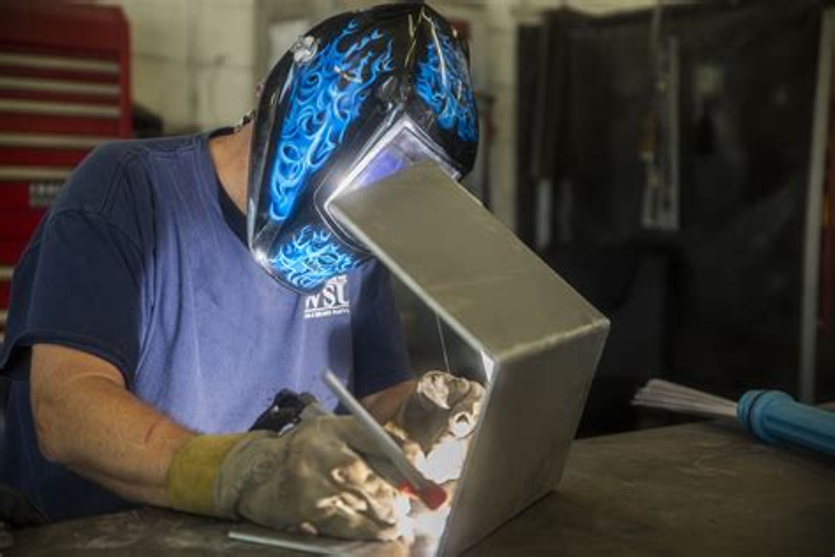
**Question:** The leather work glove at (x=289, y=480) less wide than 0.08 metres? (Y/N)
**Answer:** N.

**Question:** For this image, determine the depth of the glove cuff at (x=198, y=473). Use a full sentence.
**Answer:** The distance from the camera to the glove cuff at (x=198, y=473) comes out to 1.72 metres.

